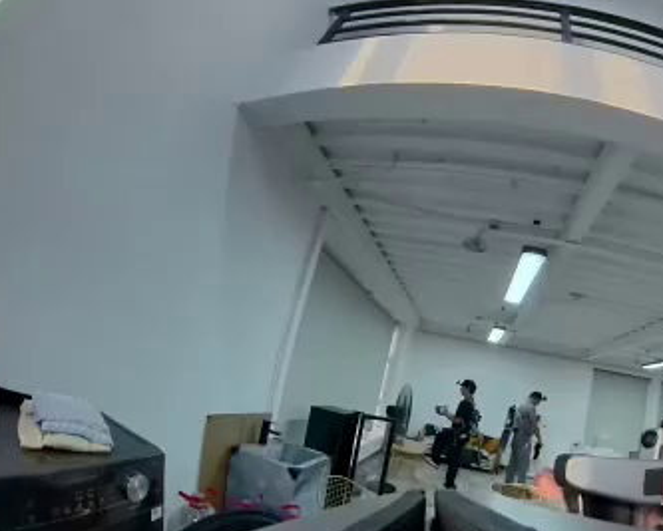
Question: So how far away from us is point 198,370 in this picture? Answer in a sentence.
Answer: From where the picture was taken, point 198,370 is about 162cm away.

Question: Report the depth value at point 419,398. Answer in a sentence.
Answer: The distance between the lens and point 419,398 is 444cm.

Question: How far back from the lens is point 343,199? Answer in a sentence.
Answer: From where the picture was taken, point 343,199 is about 273cm away.

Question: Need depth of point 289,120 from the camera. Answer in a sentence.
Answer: Along the camera's viewing axis, point 289,120 is 172cm out.

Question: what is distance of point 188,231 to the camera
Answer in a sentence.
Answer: The camera is separated from point 188,231 by 157cm.

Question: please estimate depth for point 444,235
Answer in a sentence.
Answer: The depth of point 444,235 is 277cm.

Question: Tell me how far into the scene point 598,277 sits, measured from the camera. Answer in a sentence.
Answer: Point 598,277 has a depth from the camera of 224cm.

